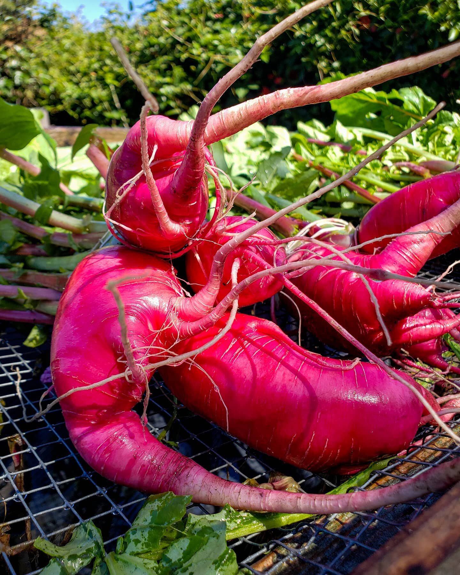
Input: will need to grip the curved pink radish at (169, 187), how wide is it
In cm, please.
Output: 6.5 cm
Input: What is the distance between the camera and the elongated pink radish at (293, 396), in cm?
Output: 26.0 cm
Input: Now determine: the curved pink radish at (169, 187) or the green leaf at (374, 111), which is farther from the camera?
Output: the green leaf
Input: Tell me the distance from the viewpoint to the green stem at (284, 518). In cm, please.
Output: 23.6 cm
